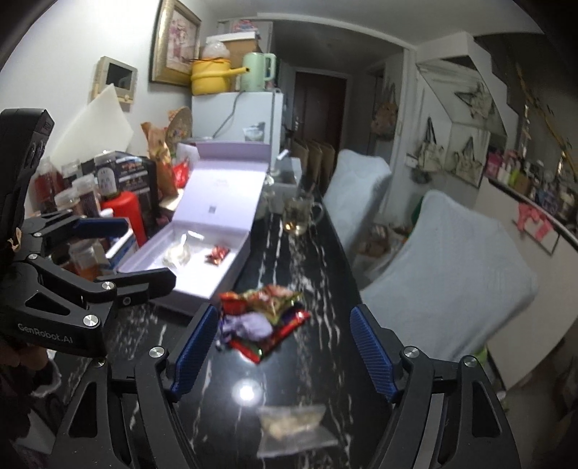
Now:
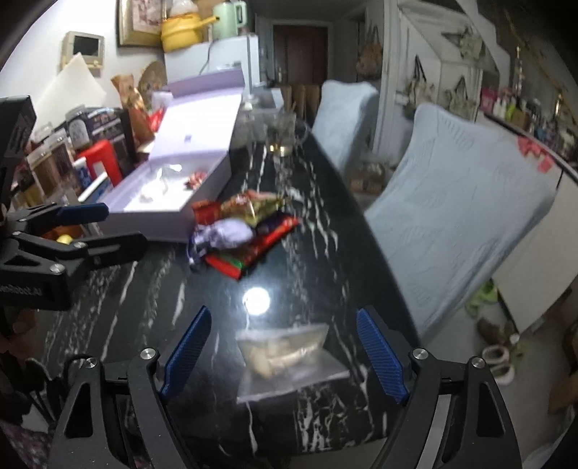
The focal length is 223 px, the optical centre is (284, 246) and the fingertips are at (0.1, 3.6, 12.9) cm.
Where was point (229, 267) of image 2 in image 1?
[249, 351]
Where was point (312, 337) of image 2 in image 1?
[313, 415]
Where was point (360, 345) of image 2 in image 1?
[348, 421]
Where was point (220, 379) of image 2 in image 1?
[242, 441]
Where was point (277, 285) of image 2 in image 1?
[289, 371]
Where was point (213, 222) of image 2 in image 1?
[239, 315]
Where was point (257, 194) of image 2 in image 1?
[276, 288]
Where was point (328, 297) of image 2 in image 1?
[327, 383]
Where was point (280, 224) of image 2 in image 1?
[293, 318]
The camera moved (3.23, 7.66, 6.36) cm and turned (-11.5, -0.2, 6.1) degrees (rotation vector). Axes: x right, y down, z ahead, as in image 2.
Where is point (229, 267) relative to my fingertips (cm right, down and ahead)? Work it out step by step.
Same point in image 1: (249, 351)
Lens distortion: too large to triangulate
Depth ≈ 27.2 cm
Right of the camera ≈ -6.9 cm
Down from the camera ≈ 2.6 cm
Offset = (right, down, depth) - fingertips = (-6.9, 2.6, 27.2) - (0.1, 3.6, 12.9) = (-7.0, -1.0, 14.3) cm
Between the fingers? no
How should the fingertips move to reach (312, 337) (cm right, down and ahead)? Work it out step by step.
Same point in image 1: (313, 415)
Lens distortion: too large to triangulate
Depth ≈ 21.1 cm
Right of the camera ≈ 2.9 cm
Down from the camera ≈ 9.3 cm
Offset = (right, down, depth) - fingertips = (2.9, 9.3, 21.1) - (0.1, 3.6, 12.9) = (2.8, 5.7, 8.2) cm
Between the fingers? no
